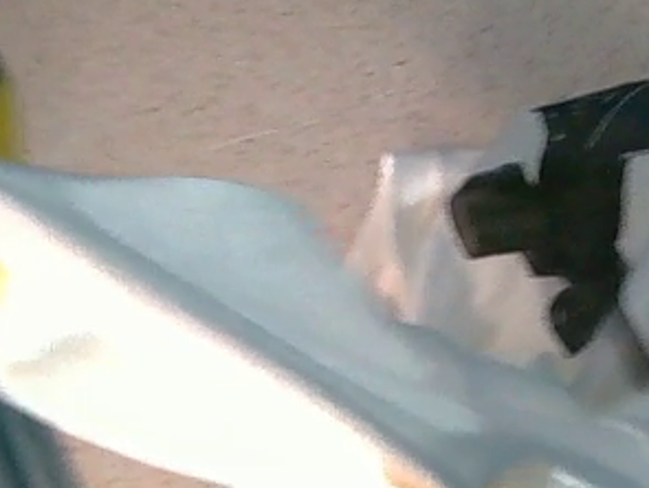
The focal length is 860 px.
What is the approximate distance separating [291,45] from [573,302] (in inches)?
9.91

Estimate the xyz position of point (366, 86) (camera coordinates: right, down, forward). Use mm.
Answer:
(23, -85, 465)

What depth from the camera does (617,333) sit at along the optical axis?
300mm

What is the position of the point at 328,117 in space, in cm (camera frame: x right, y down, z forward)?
(0.3, -6.8, 46.7)

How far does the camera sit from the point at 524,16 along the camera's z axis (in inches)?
17.26

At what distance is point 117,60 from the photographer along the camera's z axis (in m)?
0.561

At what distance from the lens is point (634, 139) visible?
300 mm

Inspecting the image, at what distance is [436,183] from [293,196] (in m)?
0.084

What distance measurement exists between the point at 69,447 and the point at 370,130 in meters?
0.216

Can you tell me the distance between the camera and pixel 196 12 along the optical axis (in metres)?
0.550

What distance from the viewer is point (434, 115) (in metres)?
0.437

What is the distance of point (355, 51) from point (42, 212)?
1.223 ft

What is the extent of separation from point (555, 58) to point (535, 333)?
0.155 metres

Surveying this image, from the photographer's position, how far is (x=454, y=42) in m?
0.452

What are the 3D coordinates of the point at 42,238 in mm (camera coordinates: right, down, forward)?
(-38, -1, 124)

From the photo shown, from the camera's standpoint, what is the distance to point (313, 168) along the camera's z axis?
456 mm

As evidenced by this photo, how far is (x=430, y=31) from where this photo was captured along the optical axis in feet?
1.515
